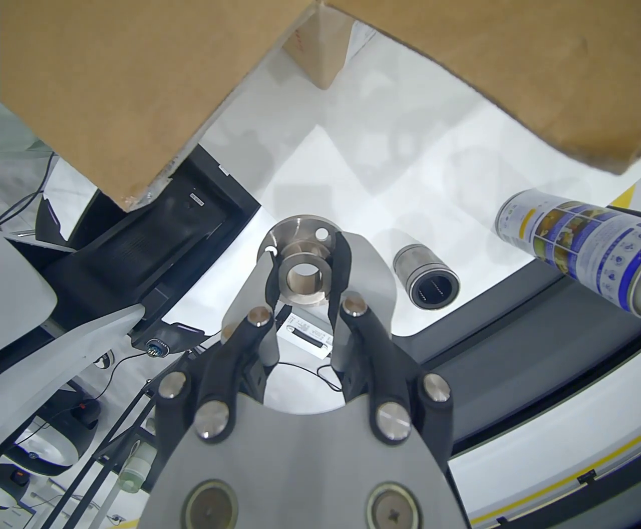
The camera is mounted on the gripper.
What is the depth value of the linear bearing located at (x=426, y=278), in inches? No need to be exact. 9 inches
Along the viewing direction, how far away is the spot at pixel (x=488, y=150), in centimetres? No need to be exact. 25 centimetres
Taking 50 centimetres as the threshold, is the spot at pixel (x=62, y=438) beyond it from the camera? yes
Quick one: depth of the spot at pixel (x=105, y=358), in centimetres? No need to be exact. 116 centimetres
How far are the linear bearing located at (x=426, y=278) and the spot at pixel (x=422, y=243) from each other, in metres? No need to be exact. 0.07 metres
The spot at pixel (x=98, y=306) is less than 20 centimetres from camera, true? no
